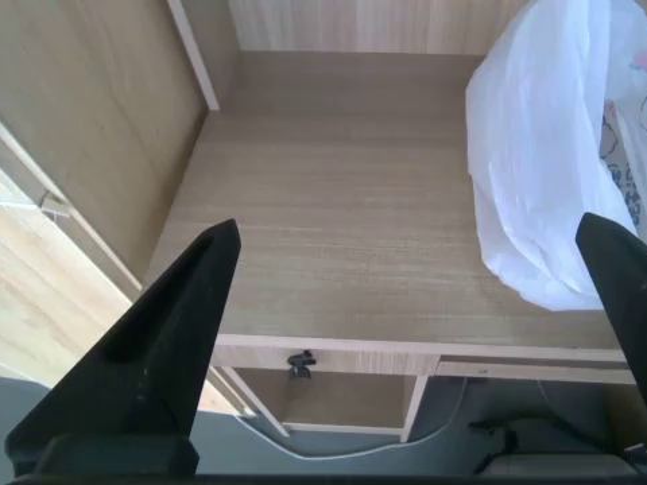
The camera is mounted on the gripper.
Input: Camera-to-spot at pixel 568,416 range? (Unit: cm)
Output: 96.6 centimetres.
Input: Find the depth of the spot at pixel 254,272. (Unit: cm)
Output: 45.5 centimetres.
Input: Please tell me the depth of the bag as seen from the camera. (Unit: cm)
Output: 33.8 centimetres.
